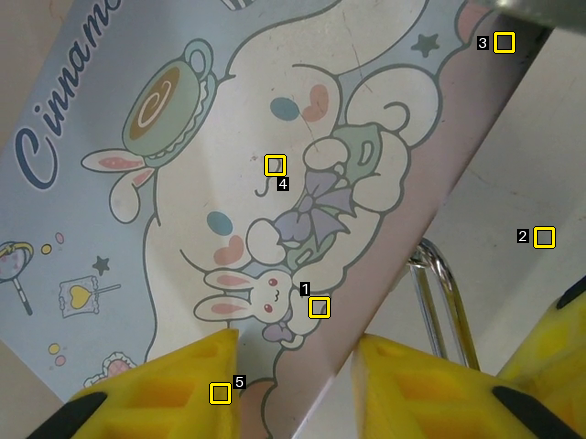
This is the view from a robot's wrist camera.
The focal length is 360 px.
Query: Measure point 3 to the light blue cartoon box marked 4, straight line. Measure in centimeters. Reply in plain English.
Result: Roughly 5.7 cm in a straight line.
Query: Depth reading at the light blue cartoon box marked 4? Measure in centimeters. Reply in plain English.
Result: Close to 9.2 cm.
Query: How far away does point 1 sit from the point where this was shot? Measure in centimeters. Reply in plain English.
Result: Around 8.9 cm.
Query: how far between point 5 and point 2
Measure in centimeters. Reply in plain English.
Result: Just about 13.4 cm.
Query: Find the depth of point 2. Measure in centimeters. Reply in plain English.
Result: It's about 13.7 cm away.
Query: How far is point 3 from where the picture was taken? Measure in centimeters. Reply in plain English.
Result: Maybe 7.5 cm.
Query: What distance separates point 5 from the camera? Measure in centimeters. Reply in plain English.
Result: Estimated at 6.4 cm.
